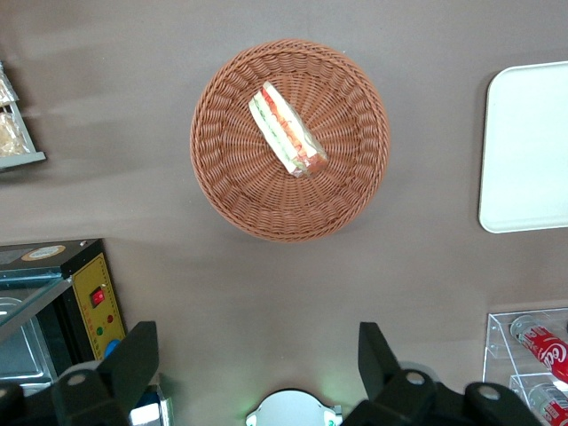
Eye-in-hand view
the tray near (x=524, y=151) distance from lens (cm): 55
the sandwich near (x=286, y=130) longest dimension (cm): 15
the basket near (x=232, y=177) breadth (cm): 29
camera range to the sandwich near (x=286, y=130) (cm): 45
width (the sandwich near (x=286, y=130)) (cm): 5
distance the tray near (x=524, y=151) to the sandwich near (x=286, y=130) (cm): 40
